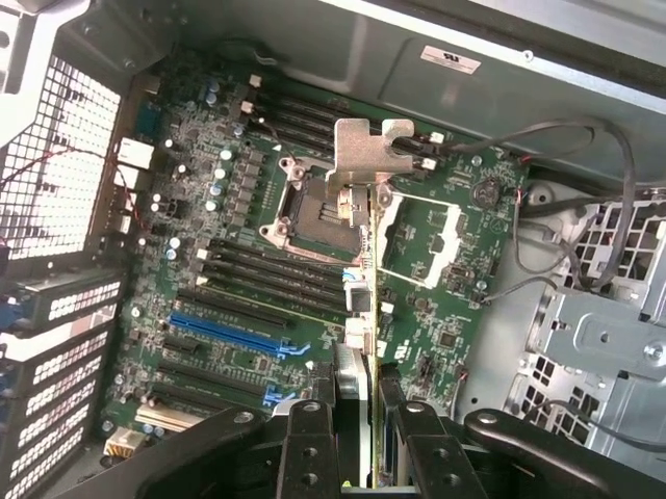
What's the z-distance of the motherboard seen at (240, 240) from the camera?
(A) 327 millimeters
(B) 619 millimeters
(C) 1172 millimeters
A
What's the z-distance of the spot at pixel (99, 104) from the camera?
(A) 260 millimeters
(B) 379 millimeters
A
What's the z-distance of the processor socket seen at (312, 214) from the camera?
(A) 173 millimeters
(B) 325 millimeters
B
